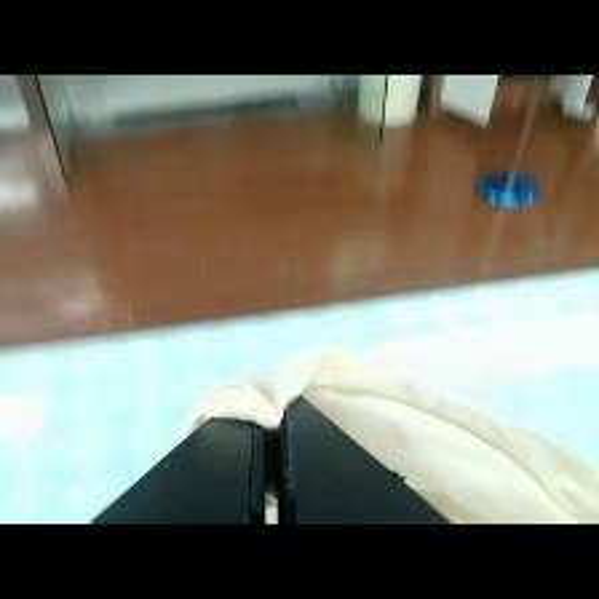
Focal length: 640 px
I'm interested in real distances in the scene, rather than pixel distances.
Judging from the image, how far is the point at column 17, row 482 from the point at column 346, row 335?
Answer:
491 mm
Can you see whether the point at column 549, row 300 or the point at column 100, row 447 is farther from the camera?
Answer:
the point at column 549, row 300
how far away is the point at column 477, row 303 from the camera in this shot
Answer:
1010 mm
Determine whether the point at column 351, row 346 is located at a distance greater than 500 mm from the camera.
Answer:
yes
